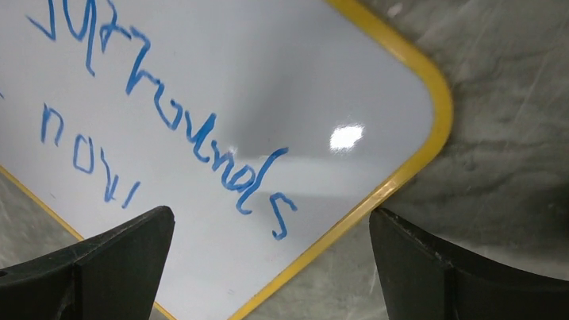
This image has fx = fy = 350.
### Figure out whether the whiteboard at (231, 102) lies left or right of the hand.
Left.

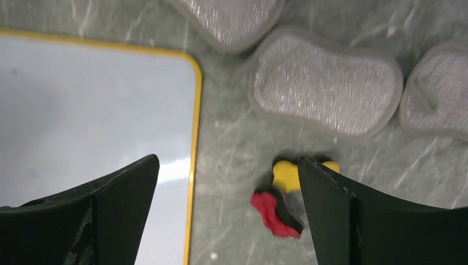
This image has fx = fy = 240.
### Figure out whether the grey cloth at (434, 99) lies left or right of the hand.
Right.

